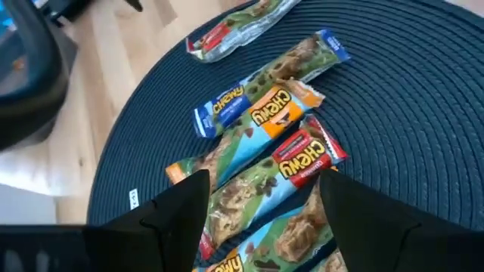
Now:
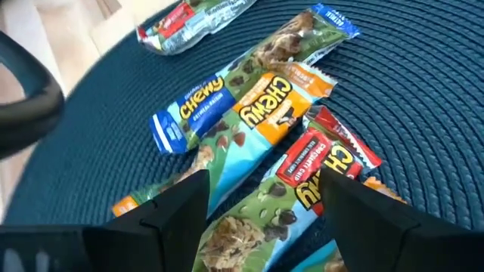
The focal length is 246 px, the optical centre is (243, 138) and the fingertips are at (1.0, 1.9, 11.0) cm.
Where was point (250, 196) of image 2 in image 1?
[252, 167]
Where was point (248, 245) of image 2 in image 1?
[246, 196]
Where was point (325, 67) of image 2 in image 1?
[321, 81]
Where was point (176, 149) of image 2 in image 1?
[208, 135]
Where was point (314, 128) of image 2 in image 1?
[303, 128]
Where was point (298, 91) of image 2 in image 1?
[295, 101]
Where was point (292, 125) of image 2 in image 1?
[287, 126]
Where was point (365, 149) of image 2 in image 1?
[336, 146]
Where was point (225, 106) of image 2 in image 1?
[243, 108]
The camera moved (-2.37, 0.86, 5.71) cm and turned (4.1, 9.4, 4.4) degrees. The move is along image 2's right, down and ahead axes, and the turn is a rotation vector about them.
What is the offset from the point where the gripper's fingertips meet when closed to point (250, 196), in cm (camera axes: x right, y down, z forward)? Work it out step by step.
In image 1: (252, 167)
Lens distortion: small
Without the rotation = (252, 167) rotated by (-4.1, -9.4, -4.4) degrees = (214, 186)
Parallax in x = 214 − 250 = -36 px
Pixels from centre = 214 − 243 = -29 px
Depth = (focal length × move right − pixels from centre × move ahead) / parallax = (246 × (-2.37) − (-29) × 5.71) / (-36) = (-583.02 − (-165.59)) / (-36) = -417.43 / (-36) = 11.6 cm
Right of the camera = (x − centre x) × depth / focal length = (250 − 243) × 11.6 / 246 = 0.3 cm
Down from the camera = (y − centre y) × depth / focal length = (196 − 138) × 11.6 / 246 = 2.7 cm
Offset = (right, down, depth) − fingertips = (0.3, 2.7, 11.6) − (1.0, 1.9, 11.0) = (-0.7, 0.8, 0.6) cm
If I closed now, would that point be between the fingertips? maybe
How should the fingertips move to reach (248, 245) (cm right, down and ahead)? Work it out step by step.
In image 1: (246, 196)
Lens distortion: small
Without the rotation = (246, 196) rotated by (-4.1, -9.4, -4.4) degrees = (210, 217)
Parallax in x = 210 − 248 = -38 px
Pixels from centre = 210 − 243 = -33 px
Depth = (focal length × move right − pixels from centre × move ahead) / parallax = (246 × (-2.37) − (-33) × 5.71) / (-38) = (-583.02 − (-188.43)) / (-38) = -394.59 / (-38) = 10.4 cm
Right of the camera = (x − centre x) × depth / focal length = (248 − 243) × 10.4 / 246 = 0.2 cm
Down from the camera = (y − centre y) × depth / focal length = (245 − 138) × 10.4 / 246 = 4.5 cm
Offset = (right, down, depth) − fingertips = (0.2, 4.5, 10.4) − (1.0, 1.9, 11.0) = (-0.8, 2.6, -0.6) cm
If I closed now, would that point be between the fingertips? no
